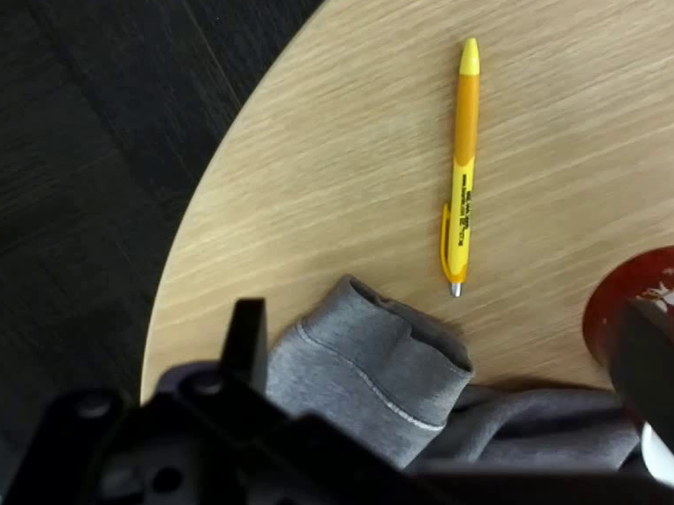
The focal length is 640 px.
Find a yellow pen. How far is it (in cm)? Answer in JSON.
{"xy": [457, 209], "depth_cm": 33.7}
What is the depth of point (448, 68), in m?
0.310
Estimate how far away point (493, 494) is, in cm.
9.1
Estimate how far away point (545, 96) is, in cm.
31.4
